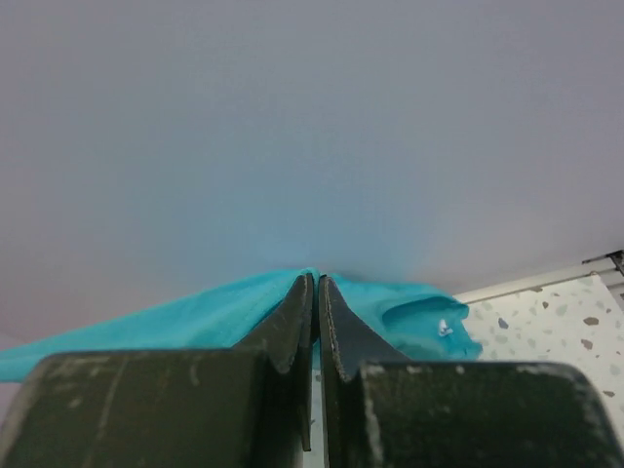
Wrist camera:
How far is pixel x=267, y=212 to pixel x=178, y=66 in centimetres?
22.4
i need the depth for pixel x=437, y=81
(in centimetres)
42.3
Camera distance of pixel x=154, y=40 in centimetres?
38.8
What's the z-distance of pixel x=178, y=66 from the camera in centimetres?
40.7
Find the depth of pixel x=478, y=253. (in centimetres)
63.3
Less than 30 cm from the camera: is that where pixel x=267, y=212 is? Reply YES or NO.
NO
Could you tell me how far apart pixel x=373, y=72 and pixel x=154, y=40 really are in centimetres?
23.1
